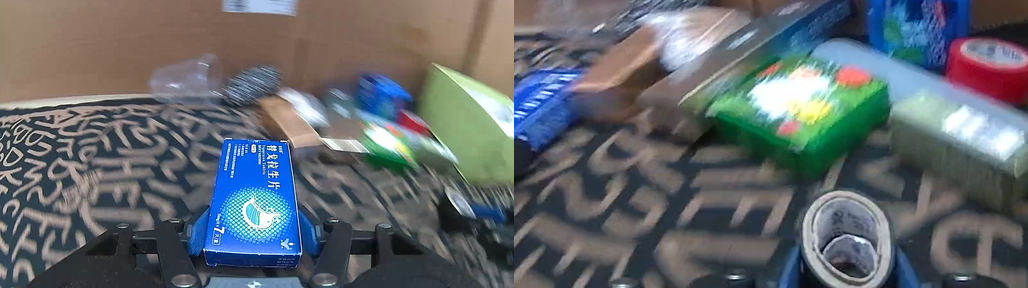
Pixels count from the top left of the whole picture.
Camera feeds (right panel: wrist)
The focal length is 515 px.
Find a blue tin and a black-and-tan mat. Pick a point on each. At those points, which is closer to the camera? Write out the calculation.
Blue tin: at (919, 11), depth ≈ 26.4 cm
Black-and-tan mat: at (637, 220), depth ≈ 19.9 cm
Depths: 19.9 < 26.4
Closer to the camera: black-and-tan mat
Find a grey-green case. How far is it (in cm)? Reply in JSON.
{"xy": [964, 139], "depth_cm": 19.2}
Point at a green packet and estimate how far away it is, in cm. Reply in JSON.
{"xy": [802, 108], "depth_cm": 22.4}
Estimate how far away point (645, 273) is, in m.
0.174
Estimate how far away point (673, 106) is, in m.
0.232
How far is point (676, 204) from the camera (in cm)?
20.7
